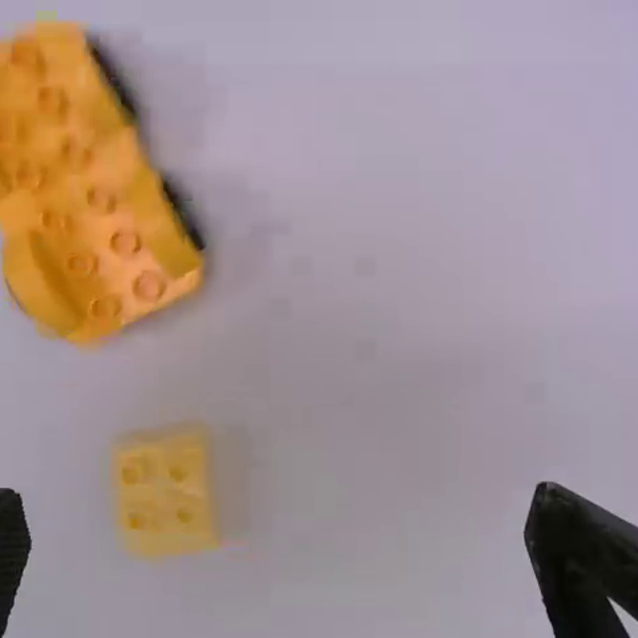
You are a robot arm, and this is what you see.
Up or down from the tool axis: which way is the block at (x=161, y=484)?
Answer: down
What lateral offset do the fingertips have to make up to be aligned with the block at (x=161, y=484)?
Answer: left by 3.7 centimeters
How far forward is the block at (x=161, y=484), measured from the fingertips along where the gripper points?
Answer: 6.1 centimeters
